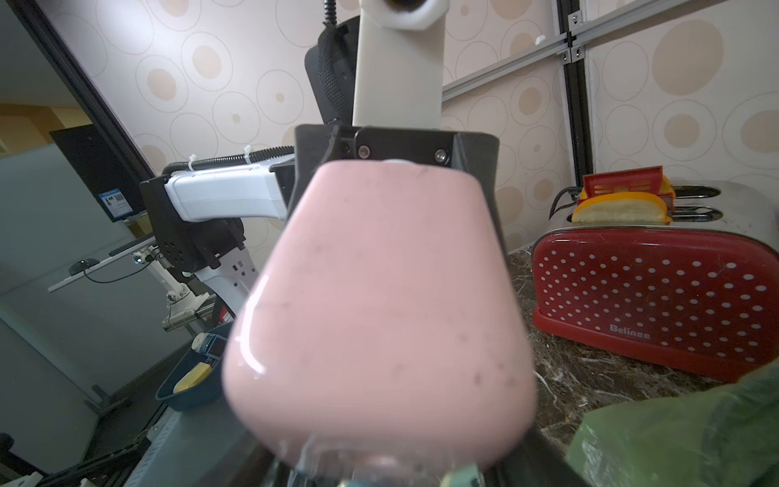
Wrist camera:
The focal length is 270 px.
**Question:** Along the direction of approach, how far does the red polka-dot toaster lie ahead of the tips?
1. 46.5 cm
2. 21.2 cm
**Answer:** 2. 21.2 cm

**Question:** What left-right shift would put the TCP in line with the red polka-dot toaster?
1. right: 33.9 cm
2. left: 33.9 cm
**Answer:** 1. right: 33.9 cm

